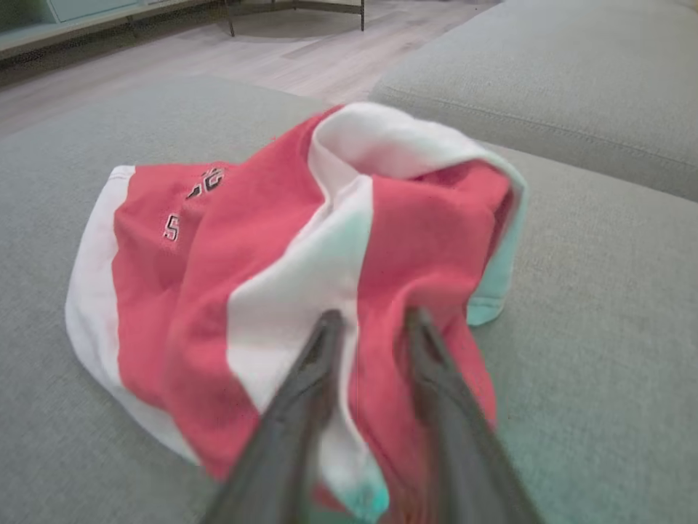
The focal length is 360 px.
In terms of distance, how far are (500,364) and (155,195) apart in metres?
0.228

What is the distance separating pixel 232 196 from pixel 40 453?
0.145 m

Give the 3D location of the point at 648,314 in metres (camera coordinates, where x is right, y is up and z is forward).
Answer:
(0.156, -0.027, 0.174)

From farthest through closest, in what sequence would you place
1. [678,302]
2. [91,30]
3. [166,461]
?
[91,30]
[678,302]
[166,461]

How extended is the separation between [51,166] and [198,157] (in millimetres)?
132

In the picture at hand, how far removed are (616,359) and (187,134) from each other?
14.68 inches

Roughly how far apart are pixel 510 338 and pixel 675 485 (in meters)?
0.082

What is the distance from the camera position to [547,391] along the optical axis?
0.148m

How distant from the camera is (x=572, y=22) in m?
0.711

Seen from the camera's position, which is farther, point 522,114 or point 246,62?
point 246,62

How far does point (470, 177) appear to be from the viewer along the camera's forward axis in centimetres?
11.9

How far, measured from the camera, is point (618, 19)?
75.0cm

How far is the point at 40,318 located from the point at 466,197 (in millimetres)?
232

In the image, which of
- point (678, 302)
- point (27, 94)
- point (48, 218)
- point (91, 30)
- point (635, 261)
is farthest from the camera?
point (91, 30)

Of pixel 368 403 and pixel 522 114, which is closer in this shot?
pixel 368 403

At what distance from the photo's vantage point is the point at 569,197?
26.1 centimetres

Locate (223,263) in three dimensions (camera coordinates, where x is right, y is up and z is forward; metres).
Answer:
(-0.038, -0.001, 0.111)

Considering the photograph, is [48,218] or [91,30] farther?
[91,30]

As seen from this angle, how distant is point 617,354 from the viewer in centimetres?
15.8

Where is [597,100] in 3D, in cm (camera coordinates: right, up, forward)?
(32.3, 21.0, 45.8)

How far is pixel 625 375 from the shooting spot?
150 mm

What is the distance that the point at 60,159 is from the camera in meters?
0.328

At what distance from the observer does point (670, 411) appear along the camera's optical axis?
0.451 feet
